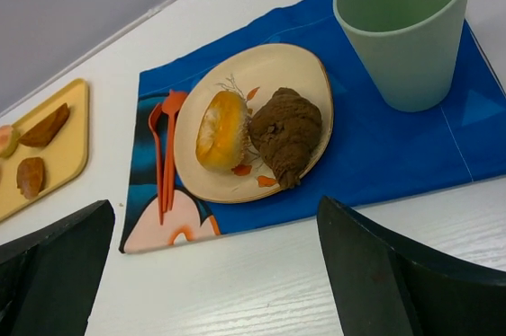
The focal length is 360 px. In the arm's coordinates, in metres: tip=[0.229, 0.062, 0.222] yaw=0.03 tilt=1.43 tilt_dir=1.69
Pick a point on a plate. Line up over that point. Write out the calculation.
Plate: at (266, 67)
Where the gripper would land: (343, 286)
Gap right in the picture ~ -0.041 m
Gap up in the picture ~ 0.252 m
Picture right, in the arm's axes = (cos(yaw), sin(yaw)) = (cos(0.03), sin(0.03)) = (1.000, 0.030)
Picture up, in the arm's axes = (-sin(yaw), cos(yaw)) = (-0.030, 1.000)
Move = gap right * picture right + gap up * picture up = -0.041 * (1.000, 0.030) + 0.252 * (-0.030, 1.000) = (-0.049, 0.251) m
Target = tip + move = (0.229, 0.062) + (-0.049, 0.251) = (0.180, 0.313) m
Distance to move = sqrt((-0.049)**2 + 0.251**2) = 0.256 m
Lined up before the move (within 0.02 m)? 0.256 >= 0.02, so no
